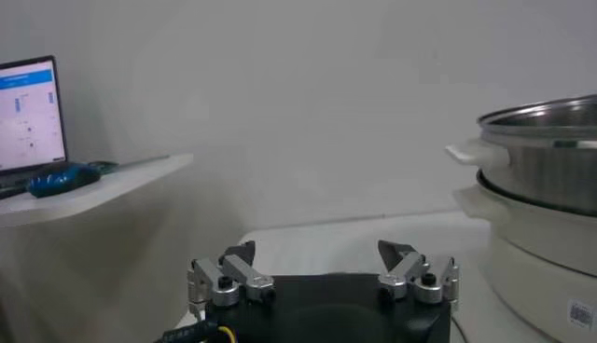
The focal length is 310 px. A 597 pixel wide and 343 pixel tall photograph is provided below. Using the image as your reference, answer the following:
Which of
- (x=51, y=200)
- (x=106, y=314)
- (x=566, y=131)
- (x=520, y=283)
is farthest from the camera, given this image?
(x=106, y=314)

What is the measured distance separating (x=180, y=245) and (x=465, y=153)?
2.291 ft

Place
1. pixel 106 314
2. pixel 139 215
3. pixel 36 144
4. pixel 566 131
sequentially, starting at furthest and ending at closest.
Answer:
1. pixel 106 314
2. pixel 139 215
3. pixel 36 144
4. pixel 566 131

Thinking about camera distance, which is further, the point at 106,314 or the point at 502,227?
the point at 106,314

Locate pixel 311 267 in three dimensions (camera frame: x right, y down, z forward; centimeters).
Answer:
(1.7, 16.0, 53.0)

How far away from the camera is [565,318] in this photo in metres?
0.284

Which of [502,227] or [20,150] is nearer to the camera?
[502,227]

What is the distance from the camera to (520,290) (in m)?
0.326

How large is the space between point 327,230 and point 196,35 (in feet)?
1.676

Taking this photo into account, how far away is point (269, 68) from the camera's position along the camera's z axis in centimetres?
65.6

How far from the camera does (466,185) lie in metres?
0.648

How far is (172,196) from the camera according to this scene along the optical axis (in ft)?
2.488

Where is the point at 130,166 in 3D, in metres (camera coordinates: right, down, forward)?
(-0.335, -0.016, 0.595)

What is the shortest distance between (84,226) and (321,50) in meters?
0.764

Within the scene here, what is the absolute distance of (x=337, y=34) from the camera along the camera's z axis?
0.621 m

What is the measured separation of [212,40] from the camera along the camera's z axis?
2.163 ft

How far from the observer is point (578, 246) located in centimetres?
26.3

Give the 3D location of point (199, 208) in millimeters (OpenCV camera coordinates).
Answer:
(-252, 84, 755)

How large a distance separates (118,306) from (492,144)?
0.988 metres

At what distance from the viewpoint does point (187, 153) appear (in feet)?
2.376

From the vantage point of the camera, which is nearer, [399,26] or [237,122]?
[399,26]

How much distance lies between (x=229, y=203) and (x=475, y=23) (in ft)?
2.105

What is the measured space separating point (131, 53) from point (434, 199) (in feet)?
2.475
